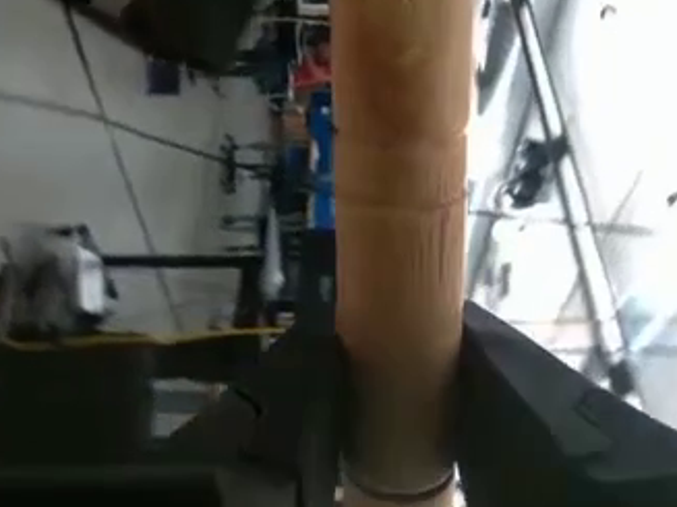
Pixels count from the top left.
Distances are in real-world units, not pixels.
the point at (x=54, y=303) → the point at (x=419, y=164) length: 2.94 m
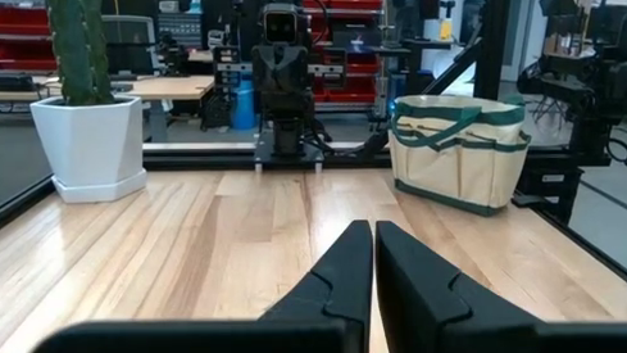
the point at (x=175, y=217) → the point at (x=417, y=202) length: 0.35 m
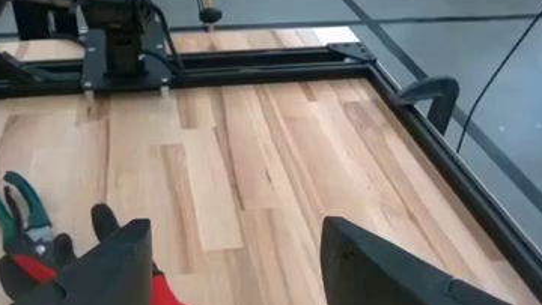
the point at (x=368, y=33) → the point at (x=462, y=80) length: 0.62 m
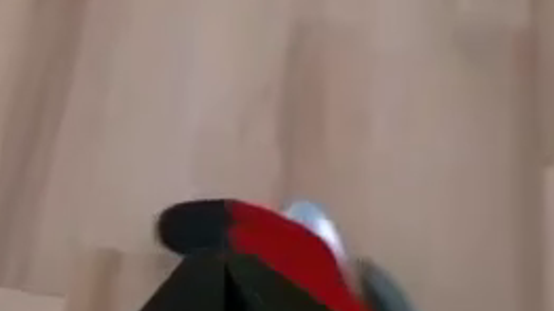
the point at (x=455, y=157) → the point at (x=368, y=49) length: 0.07 m
